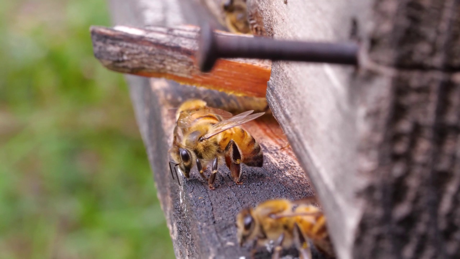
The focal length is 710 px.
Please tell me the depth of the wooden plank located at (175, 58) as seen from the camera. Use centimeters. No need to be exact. 10
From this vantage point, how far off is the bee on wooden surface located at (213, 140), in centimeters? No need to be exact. 9
